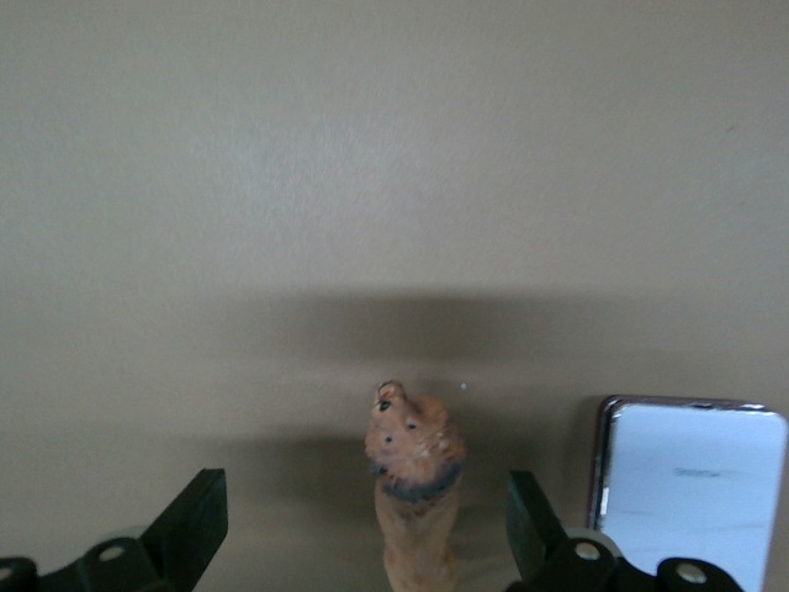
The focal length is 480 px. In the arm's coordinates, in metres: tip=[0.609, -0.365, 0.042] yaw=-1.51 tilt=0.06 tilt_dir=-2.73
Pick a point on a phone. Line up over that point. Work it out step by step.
Phone: at (686, 471)
Going straight down, the gripper lands at: (373, 423)
Offset right in the image ≈ 0.140 m
Offset up in the image ≈ -0.024 m
Image right, in the arm's axes = (cos(yaw), sin(yaw)) = (cos(-1.51), sin(-1.51)) = (0.061, -0.998)
Image up, in the arm's axes = (-sin(yaw), cos(yaw)) = (0.998, 0.061)
Move = offset right × image right + offset up × image up = 0.140 × (0.061, -0.998) + (-0.024) × (0.998, 0.061) = (-0.015, -0.141) m
Target = tip + move = (0.609, -0.365) + (-0.015, -0.141) = (0.594, -0.506) m
Length of the move = √((-0.015)² + (-0.141)²) = 0.142 m
Already lined up (within 0.02 m)? 0.142 ≥ 0.02, so no
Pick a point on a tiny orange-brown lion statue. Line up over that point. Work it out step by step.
Tiny orange-brown lion statue: at (414, 444)
Going straight down, the gripper lands at: (373, 423)
Offset right in the image ≈ 0.015 m
Offset up in the image ≈ 0.019 m (measured in the arm's xy plane; from this camera angle, the point appears below the landing spot)
Image right, in the arm's axes = (cos(yaw), sin(yaw)) = (cos(-1.51), sin(-1.51)) = (0.061, -0.998)
Image up, in the arm's axes = (-sin(yaw), cos(yaw)) = (0.998, 0.061)
Move = offset right × image right + offset up × image up = 0.015 × (0.061, -0.998) + 0.019 × (0.998, 0.061) = (0.020, -0.014) m
Target = tip + move = (0.609, -0.365) + (0.020, -0.014) = (0.629, -0.379) m
Length of the move = √(0.020² + (-0.014)²) = 0.024 m
Already lined up (within 0.02 m)? 0.024 ≥ 0.02, so no
